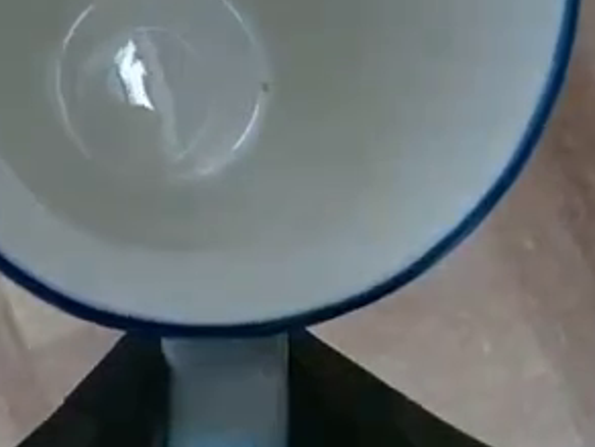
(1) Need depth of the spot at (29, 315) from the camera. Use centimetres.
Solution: I'd estimate 18.2 cm.
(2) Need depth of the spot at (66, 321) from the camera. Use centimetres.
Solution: I'd estimate 18.4 cm.
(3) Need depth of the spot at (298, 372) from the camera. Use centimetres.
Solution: I'd estimate 8.5 cm.
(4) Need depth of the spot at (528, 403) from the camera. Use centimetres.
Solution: I'd estimate 20.3 cm.
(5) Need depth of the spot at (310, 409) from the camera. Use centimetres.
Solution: I'd estimate 8.0 cm.
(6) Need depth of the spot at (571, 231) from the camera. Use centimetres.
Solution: I'd estimate 20.6 cm.
